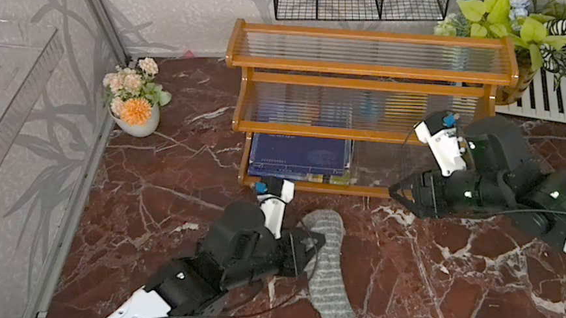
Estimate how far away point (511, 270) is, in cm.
88.7
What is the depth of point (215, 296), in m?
0.593
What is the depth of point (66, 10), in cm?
103.6
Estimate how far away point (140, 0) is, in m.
1.140
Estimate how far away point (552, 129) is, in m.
1.093
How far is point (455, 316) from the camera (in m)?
0.833
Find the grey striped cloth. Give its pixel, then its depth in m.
(334, 306), 0.730 m
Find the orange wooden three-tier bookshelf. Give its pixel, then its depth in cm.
(317, 108), 107.6 cm
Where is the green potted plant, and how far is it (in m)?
(503, 11), 0.943 m
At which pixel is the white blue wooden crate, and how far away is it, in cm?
(565, 96), 112.6 cm
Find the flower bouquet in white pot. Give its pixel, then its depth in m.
(134, 95), 0.997 m
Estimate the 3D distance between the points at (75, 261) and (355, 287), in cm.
52.6
